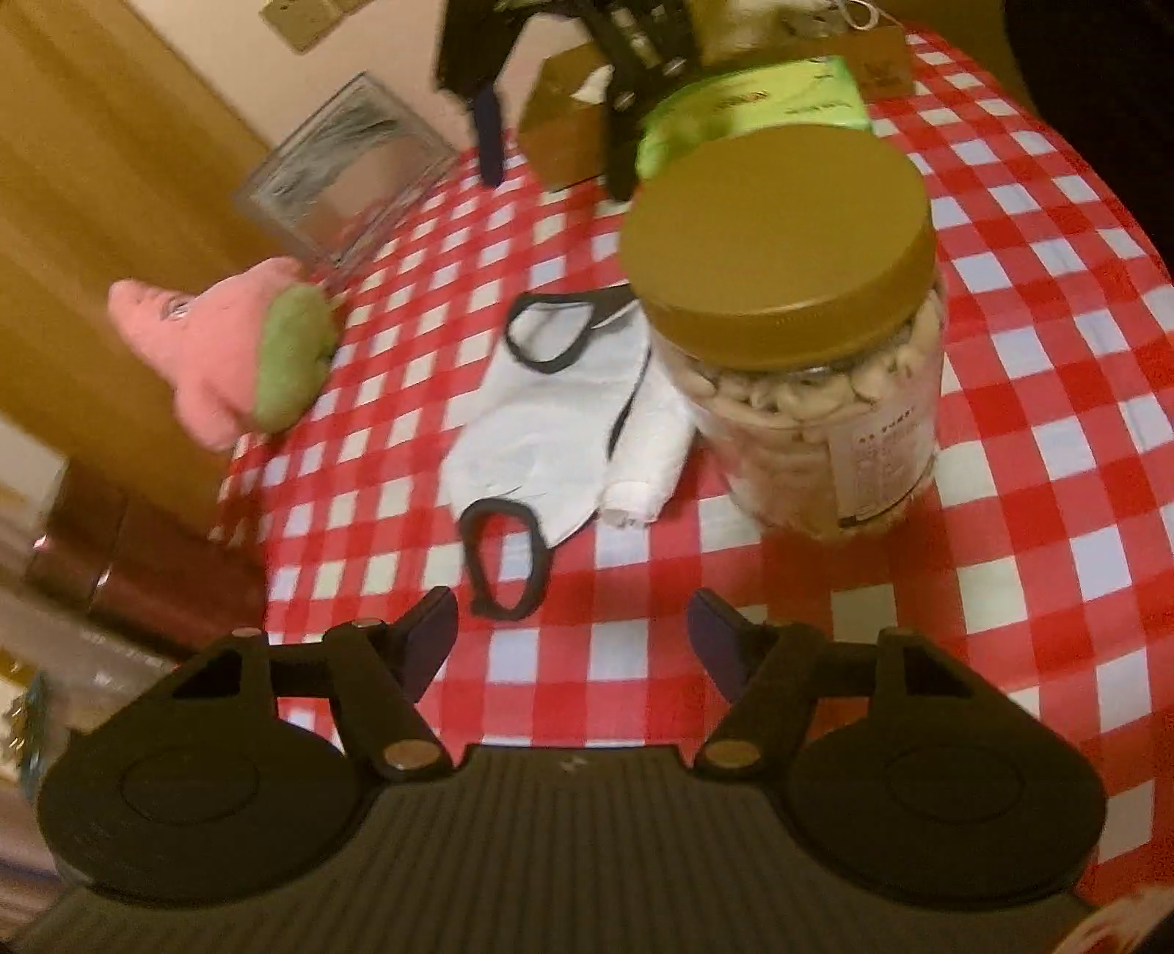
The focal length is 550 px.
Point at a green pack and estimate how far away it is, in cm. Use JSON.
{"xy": [805, 91], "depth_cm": 21.0}
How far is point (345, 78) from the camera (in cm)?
50.8
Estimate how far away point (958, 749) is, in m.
0.049
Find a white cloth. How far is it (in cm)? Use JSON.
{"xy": [650, 455], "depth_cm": 21.3}
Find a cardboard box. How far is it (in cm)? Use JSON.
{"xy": [560, 130], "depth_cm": 38.1}
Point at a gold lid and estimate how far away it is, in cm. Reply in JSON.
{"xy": [784, 246], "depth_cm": 11.5}
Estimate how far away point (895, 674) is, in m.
0.069
